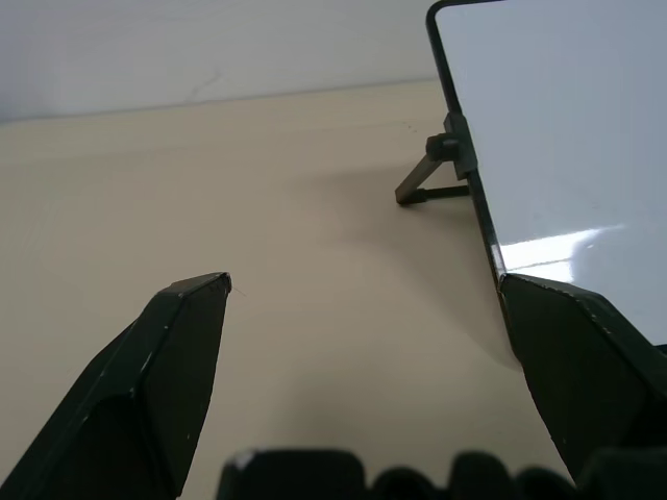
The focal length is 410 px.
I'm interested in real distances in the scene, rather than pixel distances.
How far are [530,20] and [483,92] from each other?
0.178ft

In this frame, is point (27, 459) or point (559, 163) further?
point (559, 163)

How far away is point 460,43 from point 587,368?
7.54 inches

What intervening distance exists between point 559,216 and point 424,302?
0.08m

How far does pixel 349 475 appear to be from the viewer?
4.8 centimetres

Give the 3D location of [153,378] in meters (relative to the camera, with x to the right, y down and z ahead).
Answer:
(-0.027, 0.019, 0.062)

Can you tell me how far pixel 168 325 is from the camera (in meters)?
0.07

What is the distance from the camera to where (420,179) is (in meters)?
0.25

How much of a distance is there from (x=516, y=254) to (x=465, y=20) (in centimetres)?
12.9

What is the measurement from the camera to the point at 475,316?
21.9 cm

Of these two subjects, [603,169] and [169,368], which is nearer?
[169,368]

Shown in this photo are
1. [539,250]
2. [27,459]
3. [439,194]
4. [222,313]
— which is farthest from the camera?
[439,194]

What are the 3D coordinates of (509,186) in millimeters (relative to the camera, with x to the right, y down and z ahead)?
(82, -30, 191)

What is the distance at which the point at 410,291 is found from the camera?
23.6cm

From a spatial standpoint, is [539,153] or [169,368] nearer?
[169,368]

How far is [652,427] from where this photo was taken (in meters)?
0.06

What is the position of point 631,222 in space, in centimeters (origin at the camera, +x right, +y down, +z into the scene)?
(13.5, -1.4, 18.5)

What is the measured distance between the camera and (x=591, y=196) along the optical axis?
0.19m

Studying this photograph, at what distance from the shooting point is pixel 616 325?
0.225 ft

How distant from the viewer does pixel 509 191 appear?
0.19m

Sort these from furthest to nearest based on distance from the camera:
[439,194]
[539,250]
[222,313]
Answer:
1. [439,194]
2. [539,250]
3. [222,313]

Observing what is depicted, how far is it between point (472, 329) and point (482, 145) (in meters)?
0.09

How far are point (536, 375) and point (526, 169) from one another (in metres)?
0.14
